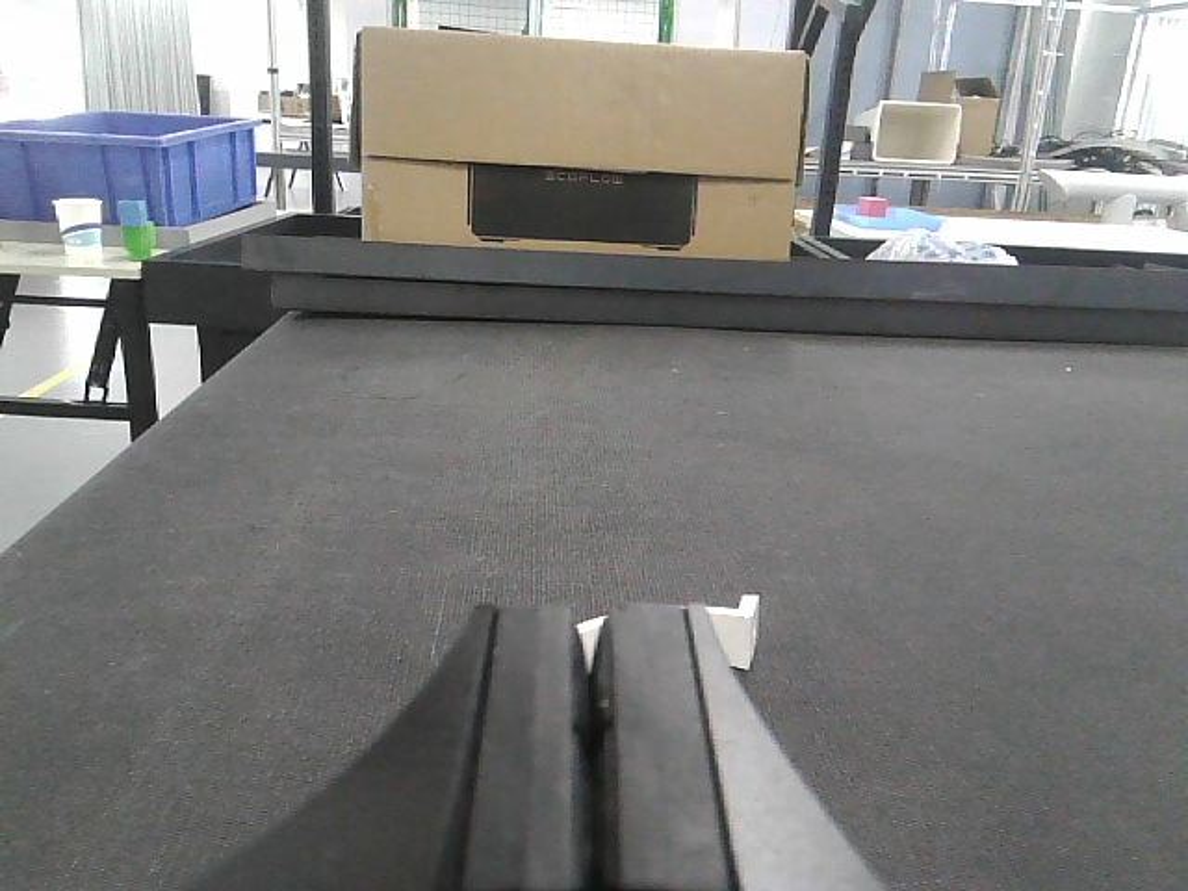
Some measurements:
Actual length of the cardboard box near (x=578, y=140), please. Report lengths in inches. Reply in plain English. The length of the cardboard box near (x=578, y=140) is about 18 in.
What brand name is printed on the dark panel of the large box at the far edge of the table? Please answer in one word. EcoFlow
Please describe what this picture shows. The picture shows a closed black gripper over a dark table with a white object just beyond its tips, while boxes, a bin and shelving stand in a bright room in the background.
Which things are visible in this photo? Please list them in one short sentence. The photo shows a black gripper, a dark table, a white object, cardboard boxes, a blue bin, a paper cup, small coloured blocks and metal shelving.
